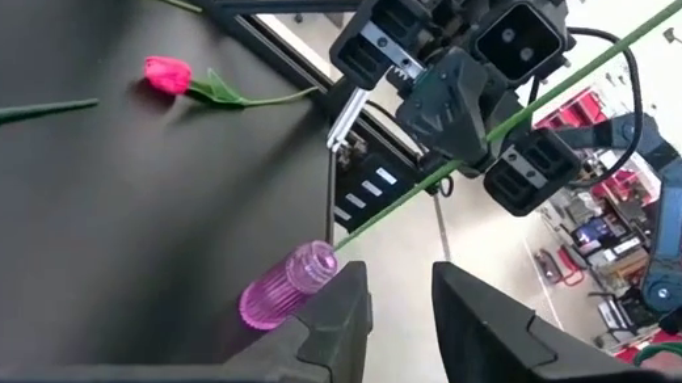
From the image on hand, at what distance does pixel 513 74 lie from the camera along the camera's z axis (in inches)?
11.34

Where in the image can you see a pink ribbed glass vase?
(287, 286)

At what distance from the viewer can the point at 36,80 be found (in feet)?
1.167

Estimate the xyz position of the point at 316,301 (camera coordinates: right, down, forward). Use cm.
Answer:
(-0.5, 2.1, 8.0)

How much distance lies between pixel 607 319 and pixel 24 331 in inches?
211.51

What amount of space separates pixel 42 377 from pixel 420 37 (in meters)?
0.286

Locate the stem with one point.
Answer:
[415,193]

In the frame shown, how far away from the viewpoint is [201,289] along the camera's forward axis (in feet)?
1.139

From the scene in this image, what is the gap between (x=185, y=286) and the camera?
339 mm

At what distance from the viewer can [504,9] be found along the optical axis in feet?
0.870

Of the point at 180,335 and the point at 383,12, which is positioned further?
the point at 180,335

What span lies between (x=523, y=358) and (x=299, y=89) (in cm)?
69.7

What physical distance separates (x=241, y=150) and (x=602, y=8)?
5.033m

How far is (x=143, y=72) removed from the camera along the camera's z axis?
0.458 m

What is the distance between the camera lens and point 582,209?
531.7 centimetres

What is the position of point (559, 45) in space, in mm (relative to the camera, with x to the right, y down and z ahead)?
(142, -95, 269)

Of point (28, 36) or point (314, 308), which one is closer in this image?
point (314, 308)

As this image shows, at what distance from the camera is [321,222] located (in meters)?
0.533

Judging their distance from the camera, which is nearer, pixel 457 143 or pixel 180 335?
pixel 457 143
